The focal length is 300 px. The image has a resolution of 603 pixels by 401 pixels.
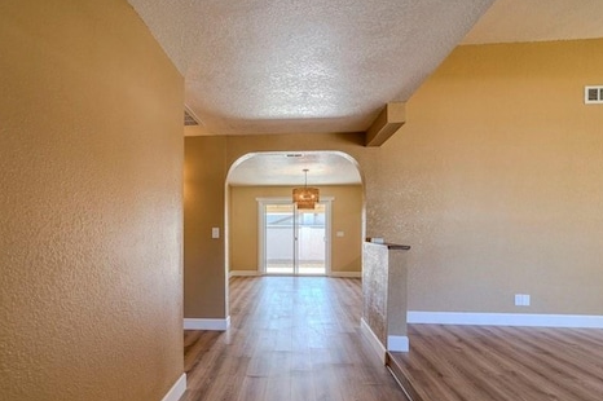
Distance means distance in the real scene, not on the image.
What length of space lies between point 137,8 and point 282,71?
3.25 ft

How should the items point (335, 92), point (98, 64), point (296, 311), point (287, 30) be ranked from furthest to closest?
point (296, 311) → point (335, 92) → point (287, 30) → point (98, 64)

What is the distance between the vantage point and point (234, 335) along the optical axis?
3.21m

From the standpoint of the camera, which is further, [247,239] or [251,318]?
[247,239]

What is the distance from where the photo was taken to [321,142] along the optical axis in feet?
12.0

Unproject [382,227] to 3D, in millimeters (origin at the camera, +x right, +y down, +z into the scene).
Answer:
(913, 338, 3608)

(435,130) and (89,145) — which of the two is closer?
(89,145)

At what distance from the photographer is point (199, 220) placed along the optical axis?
3597mm

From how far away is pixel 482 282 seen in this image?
3571mm

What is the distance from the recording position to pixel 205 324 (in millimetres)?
3392

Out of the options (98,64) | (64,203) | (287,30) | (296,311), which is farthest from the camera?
(296,311)

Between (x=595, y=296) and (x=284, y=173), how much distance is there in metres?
5.01

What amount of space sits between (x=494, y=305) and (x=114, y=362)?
3.86 m

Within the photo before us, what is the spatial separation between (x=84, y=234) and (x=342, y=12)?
5.36 feet

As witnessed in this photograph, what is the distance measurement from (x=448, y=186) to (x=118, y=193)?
3.47 metres

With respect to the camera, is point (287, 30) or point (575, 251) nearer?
point (287, 30)

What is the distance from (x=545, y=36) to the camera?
3.75 meters

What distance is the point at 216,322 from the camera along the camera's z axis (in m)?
3.40

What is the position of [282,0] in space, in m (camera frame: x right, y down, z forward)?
(-0.11, -0.97, 1.56)

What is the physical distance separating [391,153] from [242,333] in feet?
9.01

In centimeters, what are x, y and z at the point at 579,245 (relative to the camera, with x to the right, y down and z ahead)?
(304, 53, 365)

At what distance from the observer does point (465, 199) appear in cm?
367

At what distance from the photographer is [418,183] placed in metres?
3.67
